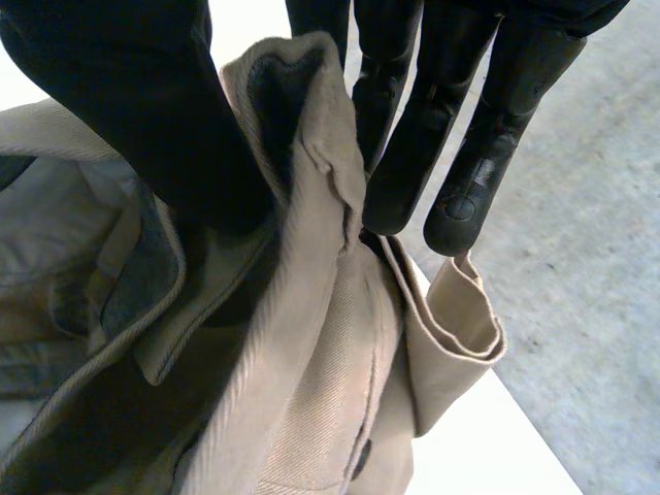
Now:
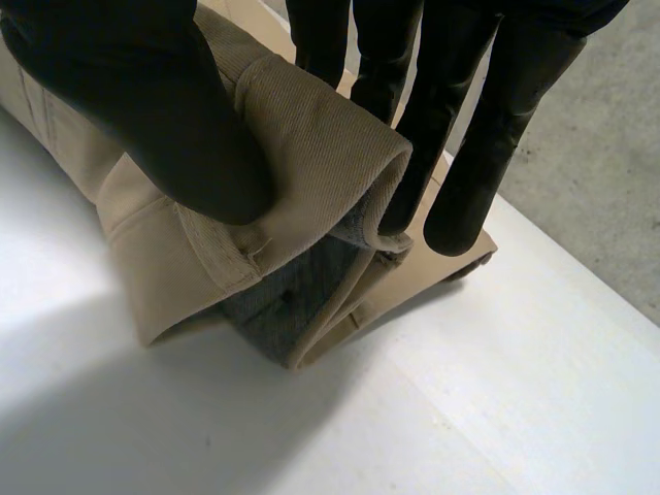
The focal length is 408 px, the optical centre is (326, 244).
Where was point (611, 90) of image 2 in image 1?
[627, 309]
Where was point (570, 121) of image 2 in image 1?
[582, 326]
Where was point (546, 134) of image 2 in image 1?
[555, 331]
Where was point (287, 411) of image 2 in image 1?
out of view
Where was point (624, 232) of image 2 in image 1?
[625, 462]
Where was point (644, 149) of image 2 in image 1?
[655, 379]
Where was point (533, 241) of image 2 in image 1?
[523, 444]
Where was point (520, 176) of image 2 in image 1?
[522, 365]
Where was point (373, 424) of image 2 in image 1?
out of view
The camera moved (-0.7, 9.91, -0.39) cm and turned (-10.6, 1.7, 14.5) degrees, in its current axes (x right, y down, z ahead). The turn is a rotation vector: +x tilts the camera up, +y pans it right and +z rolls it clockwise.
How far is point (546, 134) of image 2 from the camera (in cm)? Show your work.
Same point in image 1: (555, 331)
Lens distortion: small
Without the rotation = (555, 331) rotated by (10.6, -1.7, -14.5) degrees = (542, 198)
Parallax in y = 198 − 134 = 64 px
Pixels from centre = 198 − 244 = -46 px
Depth = (focal length × move down − pixels from centre × move ahead) / parallax = (408 × 9.91 − (-46) × (-0.39)) / 64 = (4043.28 − 17.94) / 64 = 4025.34 / 64 = 62.9 cm
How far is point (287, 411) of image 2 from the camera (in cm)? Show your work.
Same point in image 1: out of view, so can't triangulate
Estimated depth ≈ 15.2 cm
